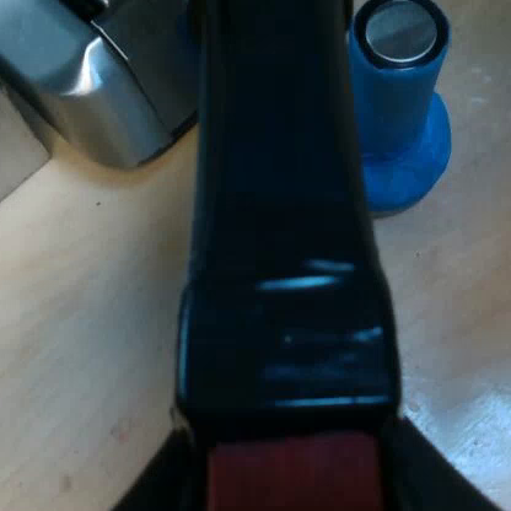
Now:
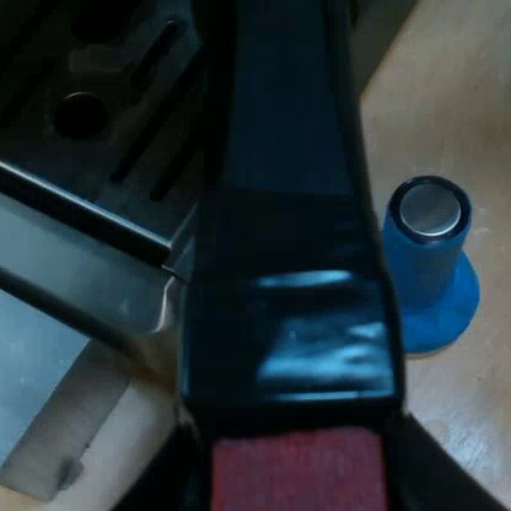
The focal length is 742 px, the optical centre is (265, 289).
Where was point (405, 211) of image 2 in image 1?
[373, 32]
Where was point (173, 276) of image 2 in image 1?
[101, 37]
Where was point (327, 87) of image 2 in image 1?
moved
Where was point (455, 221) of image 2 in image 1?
[428, 47]
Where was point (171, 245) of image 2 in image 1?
[108, 1]
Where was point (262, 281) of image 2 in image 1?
moved
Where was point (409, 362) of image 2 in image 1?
hidden
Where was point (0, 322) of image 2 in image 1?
out of view
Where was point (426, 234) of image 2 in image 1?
[392, 59]
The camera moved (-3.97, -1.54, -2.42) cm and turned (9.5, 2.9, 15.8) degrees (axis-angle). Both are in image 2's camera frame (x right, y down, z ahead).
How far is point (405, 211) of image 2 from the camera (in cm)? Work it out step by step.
In image 1: (373, 32)
Lens distortion: small
Corrected for the turn = (373, 32) rotated by (-9.5, -2.9, -15.8) degrees = (277, 149)
Parallax in x = 277 − 405 = -128 px
Pixels from centre = 277 − 265 = 12 px
Depth = (focal length × move right − pixels from centre × move ahead) / parallax = (742 × (-3.97) − 12 × (-2.42)) / (-128) = (-2945.74 − (-29.04)) / (-128) = -2916.7 / (-128) = 22.8 cm
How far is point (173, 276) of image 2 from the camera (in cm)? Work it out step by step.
In image 1: (101, 37)
Lens distortion: small
Corrected for the turn = (101, 37) rotated by (-9.5, -2.9, -15.8) degrees = (23, 221)
Parallax in x = 23 − 173 = -150 px
Pixels from centre = 23 − 265 = -242 px
Depth = (focal length × move right − pixels from centre × move ahead) / parallax = (742 × (-3.97) − (-242) × (-2.42)) / (-150) = (-2945.74 − 585.64) / (-150) = -3531.38 / (-150) = 23.5 cm
